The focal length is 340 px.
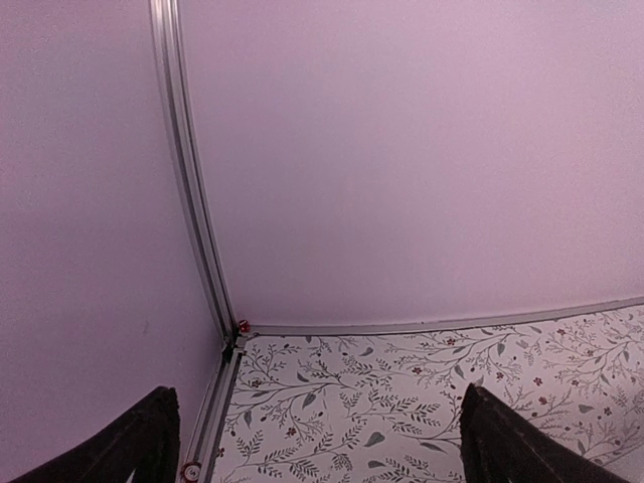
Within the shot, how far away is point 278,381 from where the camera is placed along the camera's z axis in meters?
0.513

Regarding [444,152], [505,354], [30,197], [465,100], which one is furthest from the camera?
[505,354]

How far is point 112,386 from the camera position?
0.299 metres

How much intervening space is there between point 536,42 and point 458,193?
26.8 cm

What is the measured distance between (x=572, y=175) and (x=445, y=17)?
333 millimetres

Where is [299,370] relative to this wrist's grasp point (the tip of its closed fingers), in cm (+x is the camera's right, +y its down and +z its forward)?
(-3.2, 16.7, 43.9)

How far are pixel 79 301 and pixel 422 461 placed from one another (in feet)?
1.470

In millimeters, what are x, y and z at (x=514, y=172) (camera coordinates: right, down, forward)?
(307, -101, 472)

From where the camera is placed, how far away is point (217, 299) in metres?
0.596

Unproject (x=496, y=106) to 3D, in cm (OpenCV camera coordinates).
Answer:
(25.7, -18.9, 42.7)

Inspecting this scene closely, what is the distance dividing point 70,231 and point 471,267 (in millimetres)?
581

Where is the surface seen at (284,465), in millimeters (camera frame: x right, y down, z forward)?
(-46, 305, 387)

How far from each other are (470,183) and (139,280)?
482 mm

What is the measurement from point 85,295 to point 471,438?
1.091 ft

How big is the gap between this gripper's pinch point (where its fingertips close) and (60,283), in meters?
0.274

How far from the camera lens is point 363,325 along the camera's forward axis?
2.018 feet

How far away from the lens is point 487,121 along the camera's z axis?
43.9cm

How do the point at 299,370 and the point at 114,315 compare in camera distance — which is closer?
the point at 114,315

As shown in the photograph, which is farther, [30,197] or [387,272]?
[387,272]

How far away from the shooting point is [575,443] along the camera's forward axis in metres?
0.341

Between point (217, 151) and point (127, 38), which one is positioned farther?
point (217, 151)

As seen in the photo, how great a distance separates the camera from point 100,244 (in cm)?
30.4

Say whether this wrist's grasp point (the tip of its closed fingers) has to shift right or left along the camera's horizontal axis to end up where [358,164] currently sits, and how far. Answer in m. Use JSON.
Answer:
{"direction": "right", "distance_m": 0.057}

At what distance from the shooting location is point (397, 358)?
0.540 metres

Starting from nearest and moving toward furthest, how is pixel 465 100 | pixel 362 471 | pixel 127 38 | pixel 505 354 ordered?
1. pixel 127 38
2. pixel 362 471
3. pixel 465 100
4. pixel 505 354

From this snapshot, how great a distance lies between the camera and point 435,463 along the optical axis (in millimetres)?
369

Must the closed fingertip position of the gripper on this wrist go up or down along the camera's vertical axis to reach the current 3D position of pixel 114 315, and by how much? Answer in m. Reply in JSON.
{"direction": "down", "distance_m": 0.033}
